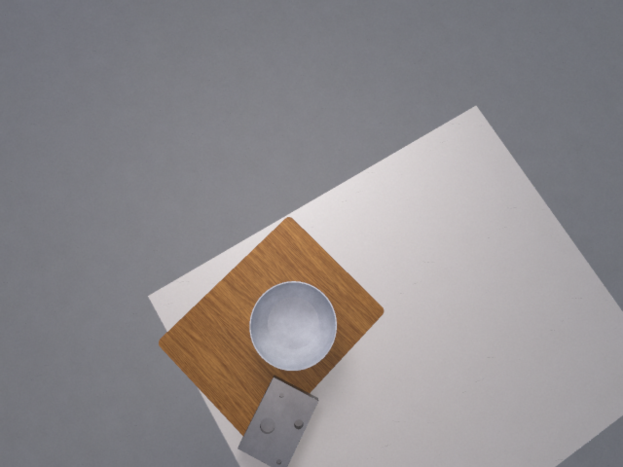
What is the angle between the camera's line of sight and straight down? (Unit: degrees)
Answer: 10 deg
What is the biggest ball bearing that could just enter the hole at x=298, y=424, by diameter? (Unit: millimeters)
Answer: 17 mm
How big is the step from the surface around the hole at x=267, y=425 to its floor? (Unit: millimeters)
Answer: 11 mm
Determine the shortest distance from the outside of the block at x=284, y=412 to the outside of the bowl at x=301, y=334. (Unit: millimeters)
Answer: 34 mm
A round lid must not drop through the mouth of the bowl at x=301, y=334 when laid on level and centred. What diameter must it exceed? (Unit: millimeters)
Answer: 156 mm
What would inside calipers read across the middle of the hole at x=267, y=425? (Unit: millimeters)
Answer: 29 mm
